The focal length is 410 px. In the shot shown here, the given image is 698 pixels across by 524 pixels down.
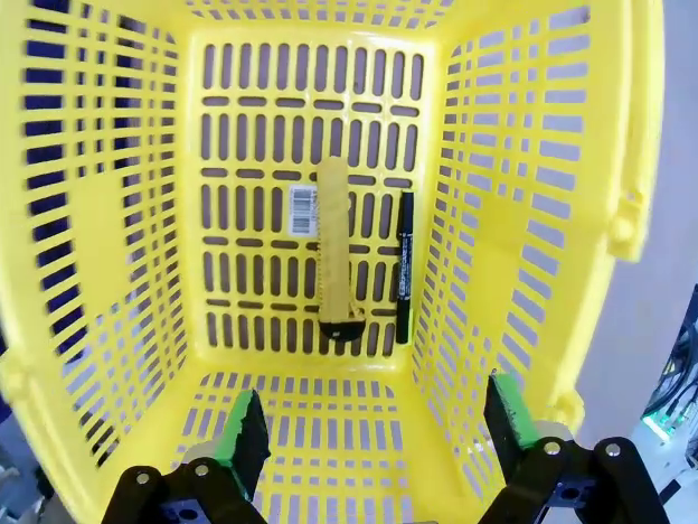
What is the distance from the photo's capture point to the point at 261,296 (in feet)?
1.061

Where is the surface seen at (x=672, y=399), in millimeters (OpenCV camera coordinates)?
(603, 252, 547)

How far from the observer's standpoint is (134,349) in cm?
23.6

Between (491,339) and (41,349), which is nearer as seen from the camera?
(41,349)

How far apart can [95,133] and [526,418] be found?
8.94 inches

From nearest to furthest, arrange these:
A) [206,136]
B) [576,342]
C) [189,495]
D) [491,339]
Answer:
[189,495] → [576,342] → [491,339] → [206,136]

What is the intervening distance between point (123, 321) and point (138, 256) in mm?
43

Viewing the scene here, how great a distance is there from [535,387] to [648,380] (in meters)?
0.380

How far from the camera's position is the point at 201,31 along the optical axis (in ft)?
0.817

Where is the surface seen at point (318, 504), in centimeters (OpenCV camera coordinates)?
(-2.0, 15.5, 22.7)

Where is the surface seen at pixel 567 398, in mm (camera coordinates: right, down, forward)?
(93, 58, 148)

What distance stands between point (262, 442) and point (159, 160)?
20.3cm

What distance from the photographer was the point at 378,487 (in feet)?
0.790

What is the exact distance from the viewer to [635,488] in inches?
2.57

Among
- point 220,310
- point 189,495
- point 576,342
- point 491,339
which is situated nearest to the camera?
point 189,495

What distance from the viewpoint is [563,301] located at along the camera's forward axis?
0.493 feet

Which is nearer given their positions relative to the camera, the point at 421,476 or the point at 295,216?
the point at 421,476

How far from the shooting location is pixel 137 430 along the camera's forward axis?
0.235 metres

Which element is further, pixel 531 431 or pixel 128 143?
pixel 128 143

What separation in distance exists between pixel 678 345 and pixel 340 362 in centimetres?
62.1

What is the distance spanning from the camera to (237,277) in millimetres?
317

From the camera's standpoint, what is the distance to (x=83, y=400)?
181mm

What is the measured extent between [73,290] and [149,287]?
0.079 metres
